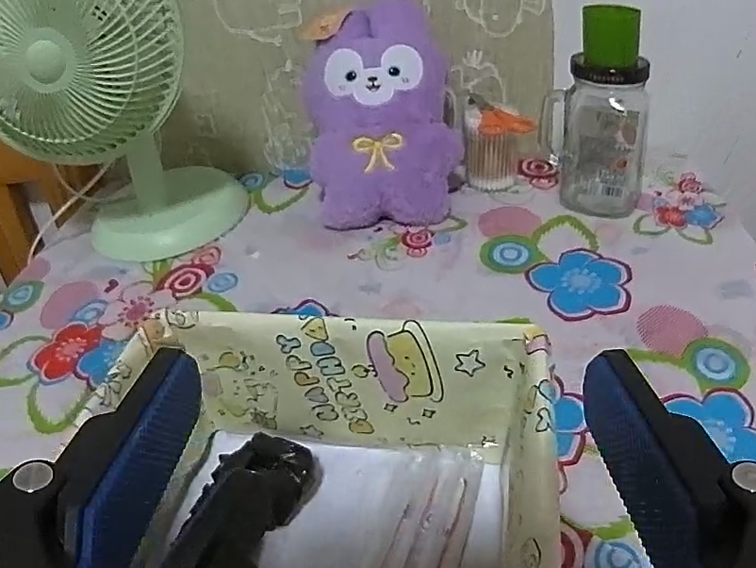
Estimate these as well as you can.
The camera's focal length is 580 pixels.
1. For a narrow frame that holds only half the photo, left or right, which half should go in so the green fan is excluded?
right
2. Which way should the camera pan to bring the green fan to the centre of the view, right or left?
left
